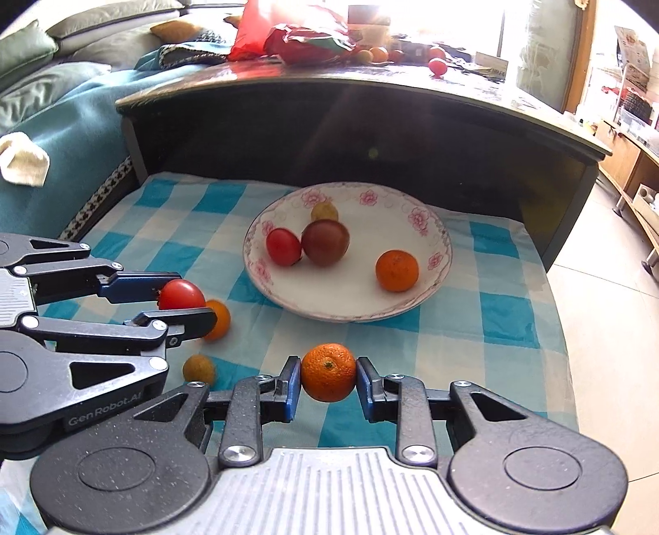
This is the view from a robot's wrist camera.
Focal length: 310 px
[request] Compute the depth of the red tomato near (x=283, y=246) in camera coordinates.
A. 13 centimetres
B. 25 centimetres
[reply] B
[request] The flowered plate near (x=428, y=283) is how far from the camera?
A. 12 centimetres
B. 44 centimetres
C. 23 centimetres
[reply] C
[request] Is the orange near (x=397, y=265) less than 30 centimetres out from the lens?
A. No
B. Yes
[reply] B
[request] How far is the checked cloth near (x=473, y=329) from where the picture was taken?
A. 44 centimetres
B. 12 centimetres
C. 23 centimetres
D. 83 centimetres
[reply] C
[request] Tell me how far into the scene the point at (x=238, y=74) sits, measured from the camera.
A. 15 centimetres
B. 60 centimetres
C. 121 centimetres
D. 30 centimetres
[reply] D
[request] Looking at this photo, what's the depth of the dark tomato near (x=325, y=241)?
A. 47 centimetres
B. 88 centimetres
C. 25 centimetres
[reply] C
